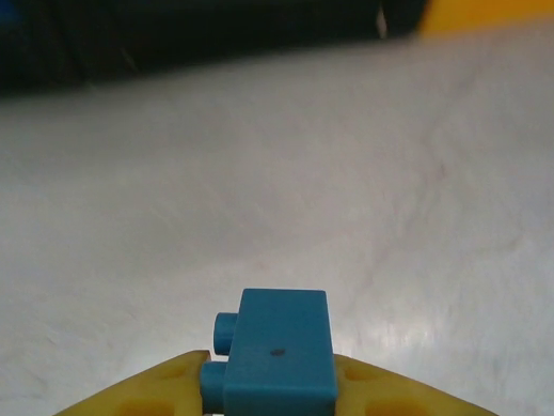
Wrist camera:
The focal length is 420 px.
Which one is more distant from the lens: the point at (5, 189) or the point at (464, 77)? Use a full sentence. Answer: Between the point at (5, 189) and the point at (464, 77), the more distant from the lens is the point at (464, 77).
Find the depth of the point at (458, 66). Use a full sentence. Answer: The estimated depth of the point at (458, 66) from the camera is 196 millimeters.
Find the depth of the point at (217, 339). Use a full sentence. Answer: The distance from the camera to the point at (217, 339) is 89 millimeters.
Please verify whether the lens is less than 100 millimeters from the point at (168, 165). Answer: nope
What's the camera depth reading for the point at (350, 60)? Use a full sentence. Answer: Judging by eye, the point at (350, 60) is 187 millimeters from the camera.
